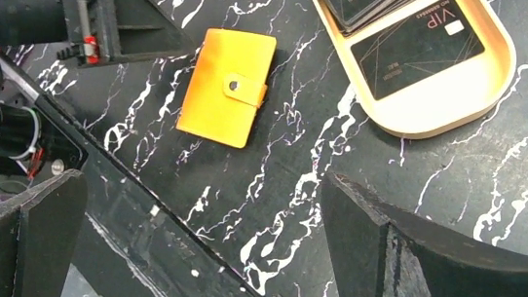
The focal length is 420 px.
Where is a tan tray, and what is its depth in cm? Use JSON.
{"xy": [447, 99], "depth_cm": 31.4}
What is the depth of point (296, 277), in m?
0.351
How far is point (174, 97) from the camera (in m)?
0.442
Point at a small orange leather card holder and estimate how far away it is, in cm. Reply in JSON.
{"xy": [226, 88], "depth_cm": 38.7}
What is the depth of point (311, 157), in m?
0.362
